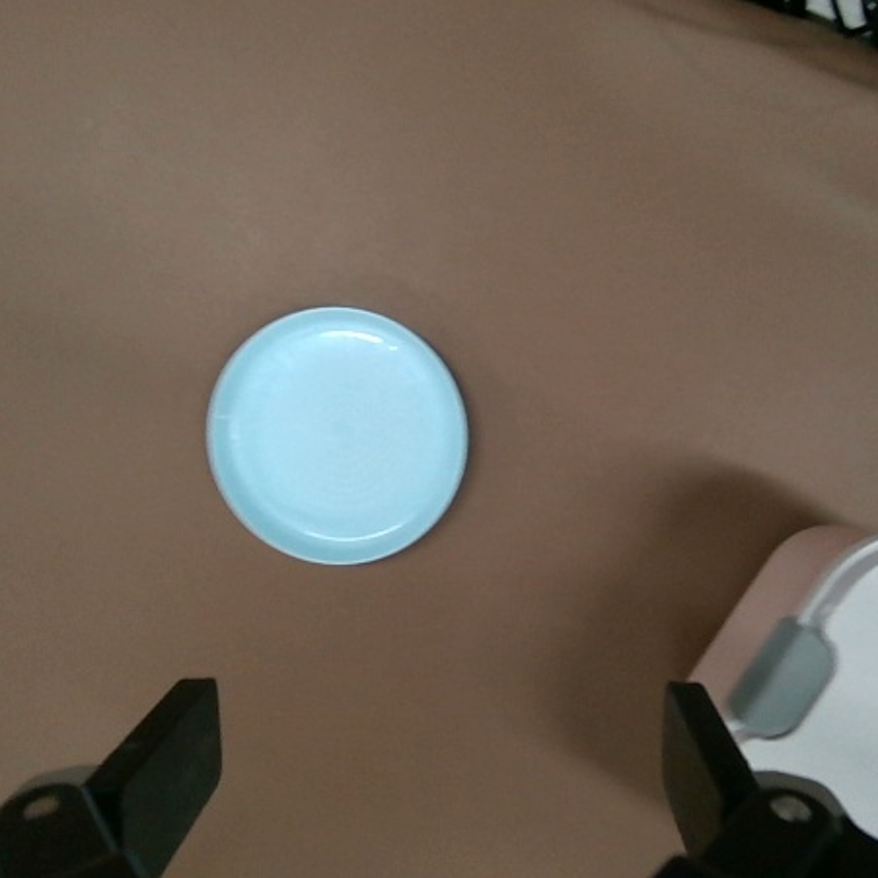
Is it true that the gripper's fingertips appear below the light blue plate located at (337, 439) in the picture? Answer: Yes.
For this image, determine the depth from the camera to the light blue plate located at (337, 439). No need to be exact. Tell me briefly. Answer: Estimated at 55 cm.
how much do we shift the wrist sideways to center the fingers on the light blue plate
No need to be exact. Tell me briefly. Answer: 10 cm to the left, roughly.
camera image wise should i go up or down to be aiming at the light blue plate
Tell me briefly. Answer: Direction: up.
